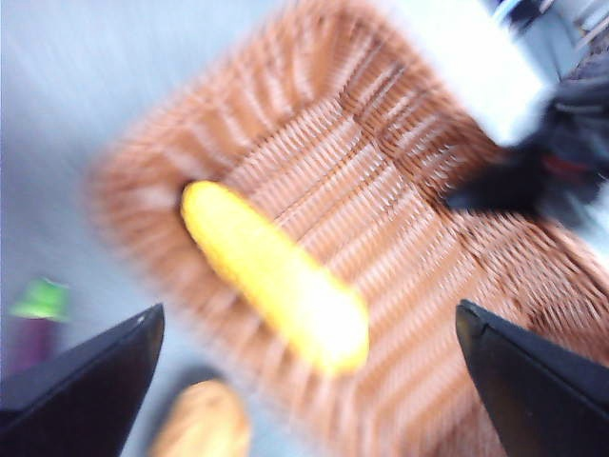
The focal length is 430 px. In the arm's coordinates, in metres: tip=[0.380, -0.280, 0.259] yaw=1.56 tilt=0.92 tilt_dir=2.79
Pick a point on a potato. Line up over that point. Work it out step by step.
Potato: at (205, 419)
Spot straight below the gripper: (198, 395)
Error right in the image ≈ 0.005 m
Error up in the image ≈ -0.014 m
Image right, in the arm's axes = (cos(yaw), sin(yaw)) = (cos(1.56), sin(1.56)) = (0.011, 1.000)
Image up, in the arm's axes = (-sin(yaw), cos(yaw)) = (-1.000, 0.011)
Move = error right × image right + error up × image up = 0.005 × (0.011, 1.000) + (-0.014) × (-1.000, 0.011) = (0.014, 0.005) m
New position = tip + move = (0.380, -0.280) + (0.014, 0.005) = (0.394, -0.275) m
Distance to move = √(0.014² + 0.005²) = 0.015 m
Lined up already (within 0.02 m)? 0.015 < 0.02, so yes
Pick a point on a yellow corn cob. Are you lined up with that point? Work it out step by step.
Yellow corn cob: at (277, 276)
Spot straight below the gripper: (198, 395)
Error right in the image ≈ 0.032 m
Error up in the image ≈ 0.067 m
Image right, in the arm's axes = (cos(yaw), sin(yaw)) = (cos(1.56), sin(1.56)) = (0.011, 1.000)
Image up, in the arm's axes = (-sin(yaw), cos(yaw)) = (-1.000, 0.011)
Move = error right × image right + error up × image up = 0.032 × (0.011, 1.000) + 0.067 × (-1.000, 0.011) = (-0.067, 0.033) m
New position = tip + move = (0.380, -0.280) + (-0.067, 0.033) = (0.313, -0.247) m
Distance to move = √((-0.067)² + 0.033²) = 0.075 m
Lined up (within 0.02 m)? 0.075 ≥ 0.02, so no
